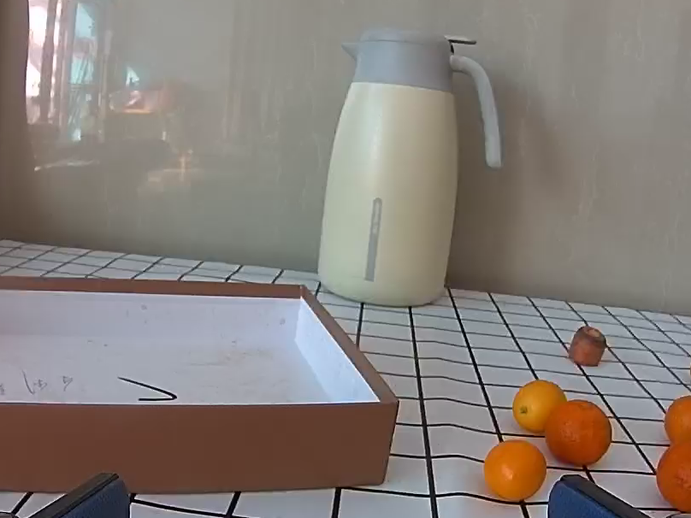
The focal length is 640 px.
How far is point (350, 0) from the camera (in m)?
0.673
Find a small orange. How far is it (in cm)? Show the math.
Position in the image: (514, 466)
Edges: (515, 439), (515, 500)
Apparent size = 500 - 439 = 61 px
Physical size: about 3.1 cm
Distance from the camera = focal length * physical size / apparent size = 640 * 3.1 / 61 = 32.5 cm
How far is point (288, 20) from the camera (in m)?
0.685
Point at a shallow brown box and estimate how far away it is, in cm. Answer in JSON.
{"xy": [15, 385], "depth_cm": 36.2}
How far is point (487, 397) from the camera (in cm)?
43.5
